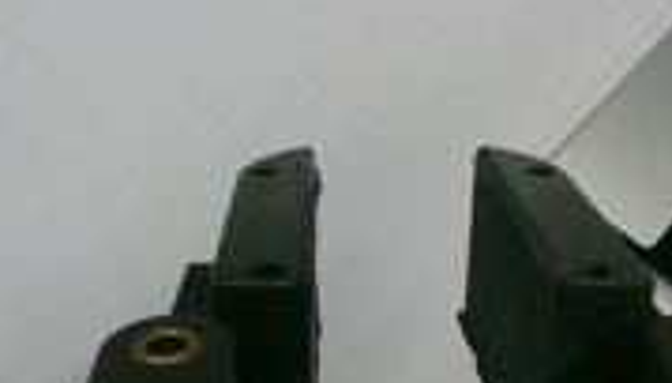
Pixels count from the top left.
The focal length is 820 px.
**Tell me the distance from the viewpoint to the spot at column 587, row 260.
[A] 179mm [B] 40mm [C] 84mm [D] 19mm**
C

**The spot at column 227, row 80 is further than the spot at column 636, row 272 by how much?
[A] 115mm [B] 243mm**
A

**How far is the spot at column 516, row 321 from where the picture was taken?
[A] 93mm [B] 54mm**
A

